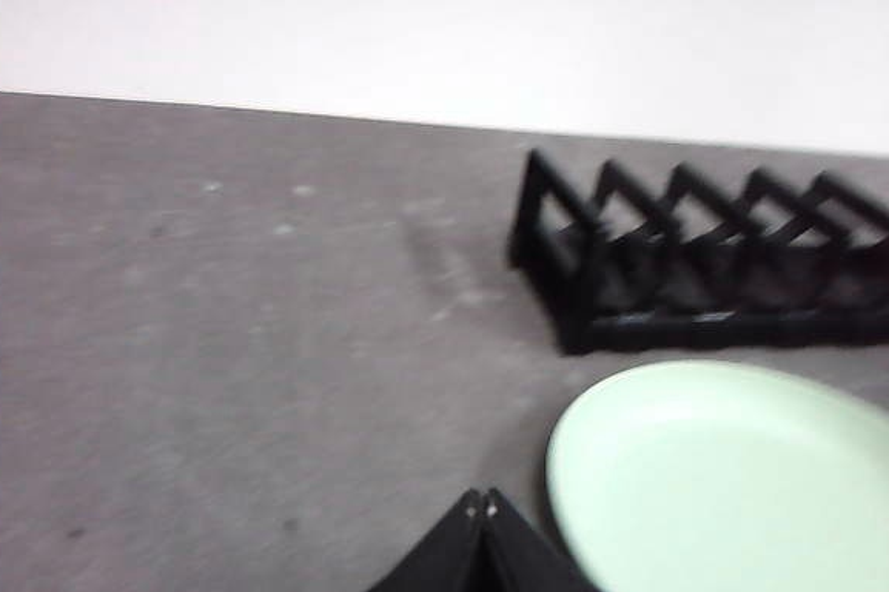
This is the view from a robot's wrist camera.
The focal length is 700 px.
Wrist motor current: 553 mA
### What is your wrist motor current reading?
My wrist motor current is 553 mA.

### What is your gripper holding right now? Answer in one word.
Nothing

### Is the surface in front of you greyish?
Yes, it is.

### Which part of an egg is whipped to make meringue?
The egg white

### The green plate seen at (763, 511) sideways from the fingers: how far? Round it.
About 0.12 meters to the right.

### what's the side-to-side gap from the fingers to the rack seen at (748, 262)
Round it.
0.18 meters to the right.

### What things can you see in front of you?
A plate, a black rack, and gripper tips

